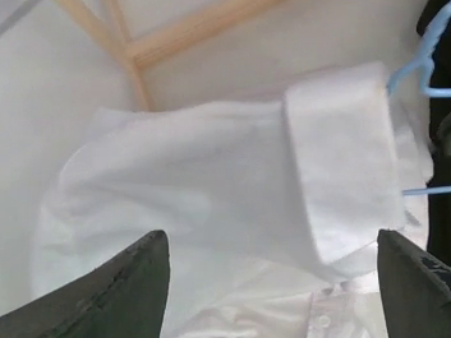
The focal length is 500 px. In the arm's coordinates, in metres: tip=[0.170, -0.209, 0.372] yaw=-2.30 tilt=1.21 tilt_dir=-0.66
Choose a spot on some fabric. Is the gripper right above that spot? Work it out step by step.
Fabric: at (305, 204)
Where the gripper would land: (344, 311)
Gap right in the image ~ -0.002 m
Gap up in the image ~ 0.036 m
Image right, in the arm's axes = (cos(yaw), sin(yaw)) = (cos(-2.30), sin(-2.30)) = (-0.666, -0.746)
Image up, in the arm's axes = (-sin(yaw), cos(yaw)) = (0.746, -0.666)
Move = gap right * image right + gap up * image up = -0.002 * (-0.666, -0.746) + 0.036 * (0.746, -0.666) = (0.028, -0.022) m
Goal = tip + move = (0.170, -0.209) + (0.028, -0.022) = (0.198, -0.231) m
Distance to move = sqrt(0.028**2 + (-0.022)**2) = 0.036 m
Lined up (within 0.02 m)? 0.036 >= 0.02, so no
